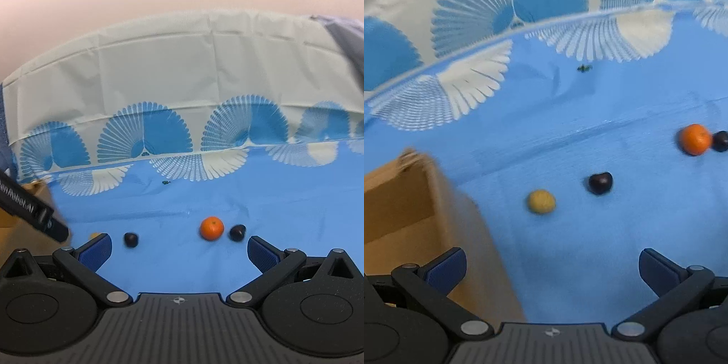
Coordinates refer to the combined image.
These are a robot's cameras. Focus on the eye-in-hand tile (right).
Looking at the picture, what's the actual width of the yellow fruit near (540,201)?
3.1 centimetres wide.
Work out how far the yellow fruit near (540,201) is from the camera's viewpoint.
Estimated at 27.8 centimetres.
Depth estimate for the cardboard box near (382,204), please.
The camera is 21.0 centimetres from the cardboard box near (382,204).
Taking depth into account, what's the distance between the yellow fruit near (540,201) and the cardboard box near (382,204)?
Just about 16.0 centimetres.
